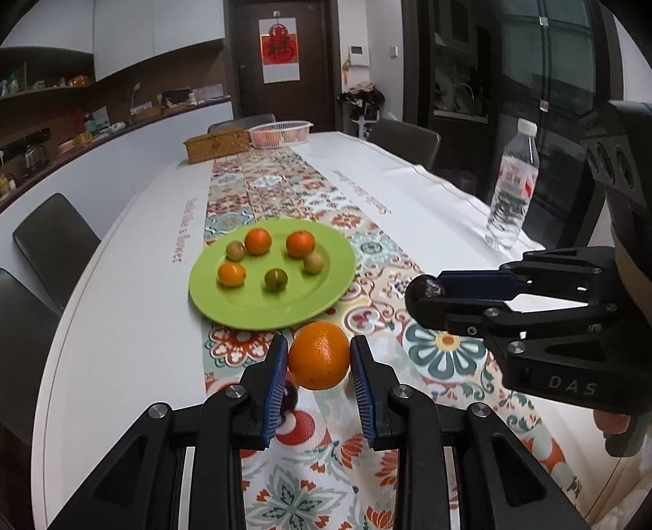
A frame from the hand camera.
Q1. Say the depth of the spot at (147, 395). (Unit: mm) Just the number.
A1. 199

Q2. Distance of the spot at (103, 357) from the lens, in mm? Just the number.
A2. 227

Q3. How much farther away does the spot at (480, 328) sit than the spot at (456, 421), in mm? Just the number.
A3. 38

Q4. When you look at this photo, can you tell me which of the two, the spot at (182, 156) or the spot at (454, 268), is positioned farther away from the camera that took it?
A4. spot at (182, 156)

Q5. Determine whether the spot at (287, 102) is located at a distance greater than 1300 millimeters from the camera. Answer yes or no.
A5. Yes

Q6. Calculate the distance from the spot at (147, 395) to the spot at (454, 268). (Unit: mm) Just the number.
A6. 416

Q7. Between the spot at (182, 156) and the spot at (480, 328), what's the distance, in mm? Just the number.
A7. 2063

